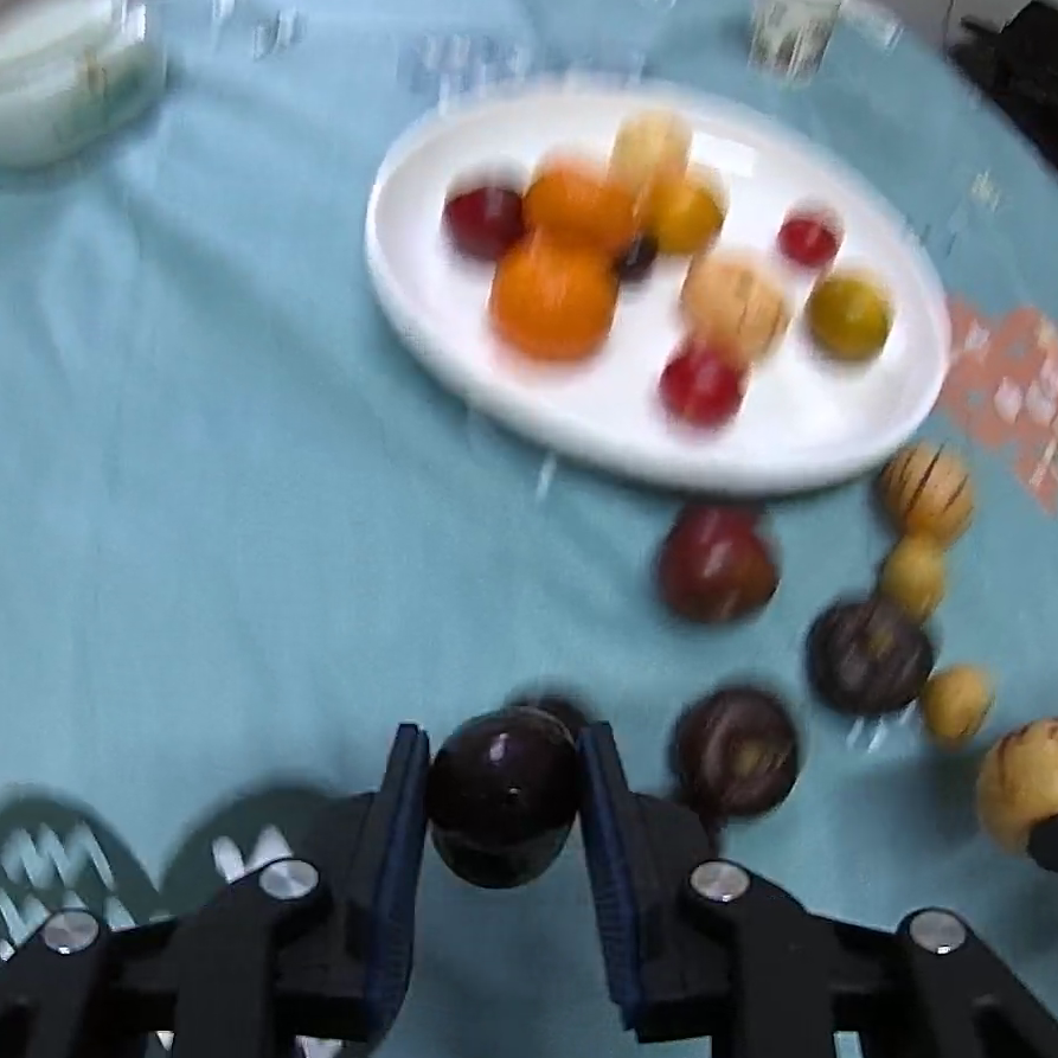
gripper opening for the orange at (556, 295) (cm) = 4
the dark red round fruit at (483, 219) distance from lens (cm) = 26
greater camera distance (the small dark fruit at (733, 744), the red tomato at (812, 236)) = red tomato
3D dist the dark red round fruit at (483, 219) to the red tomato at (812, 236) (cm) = 15
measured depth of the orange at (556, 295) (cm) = 24
